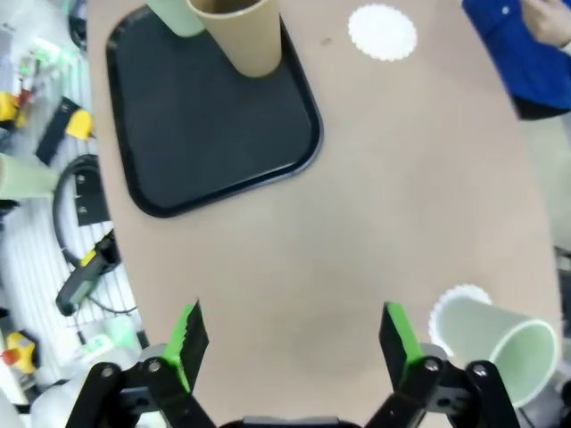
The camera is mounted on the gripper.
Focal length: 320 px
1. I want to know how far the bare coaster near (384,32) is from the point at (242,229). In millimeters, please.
327 mm
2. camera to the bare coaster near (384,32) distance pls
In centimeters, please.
38 cm
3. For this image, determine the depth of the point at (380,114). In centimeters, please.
38 cm
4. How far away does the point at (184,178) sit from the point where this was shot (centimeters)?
39 cm
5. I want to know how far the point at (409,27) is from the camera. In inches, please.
15 in
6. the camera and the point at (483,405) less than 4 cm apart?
Nope
